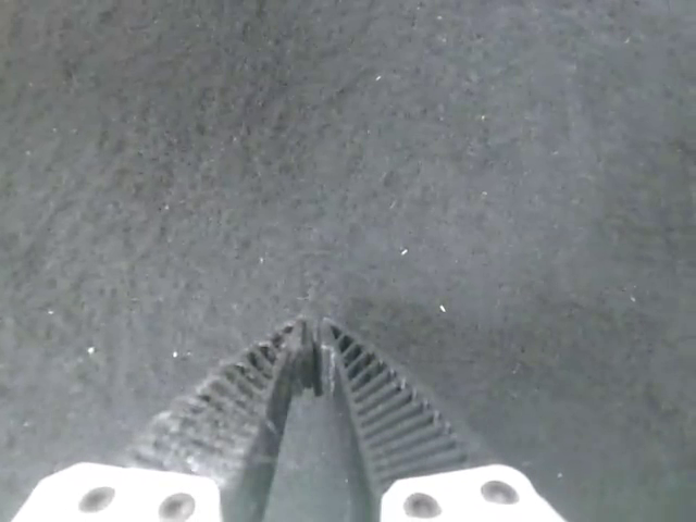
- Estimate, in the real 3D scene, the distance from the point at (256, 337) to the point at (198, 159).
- about 5.5 cm
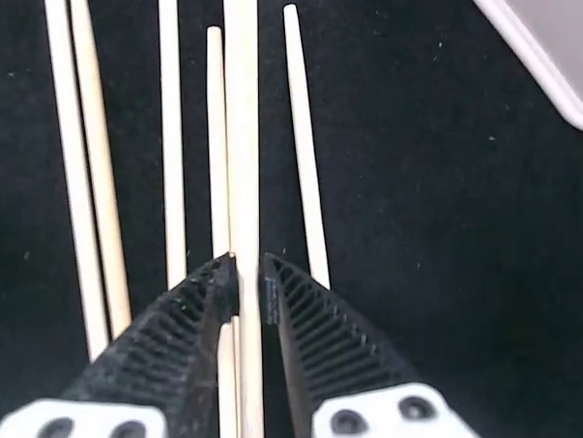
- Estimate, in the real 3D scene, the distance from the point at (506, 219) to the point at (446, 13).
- about 7.5 cm
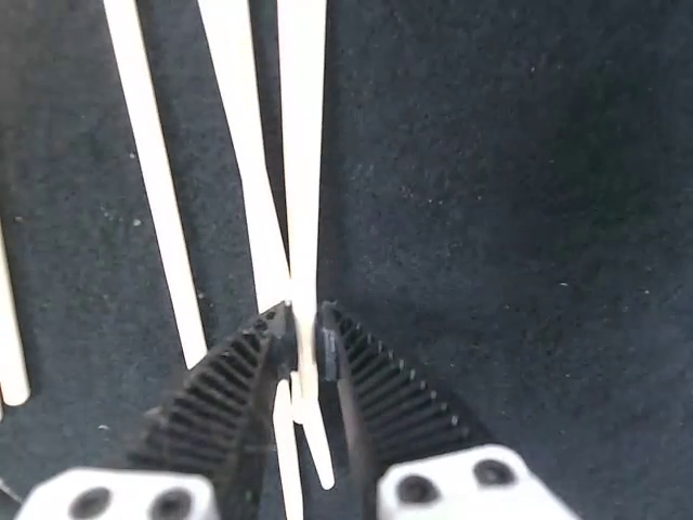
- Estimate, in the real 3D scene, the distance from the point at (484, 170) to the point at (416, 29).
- about 3.8 cm
